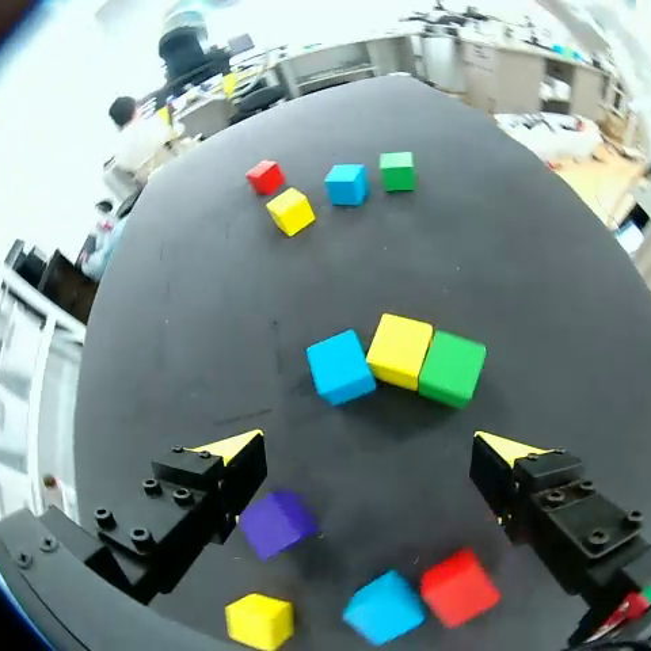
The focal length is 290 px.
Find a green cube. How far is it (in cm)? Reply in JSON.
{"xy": [452, 368], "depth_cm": 14.6}
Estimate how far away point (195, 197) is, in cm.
35.0
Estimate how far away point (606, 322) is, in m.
0.165
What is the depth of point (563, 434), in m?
0.141
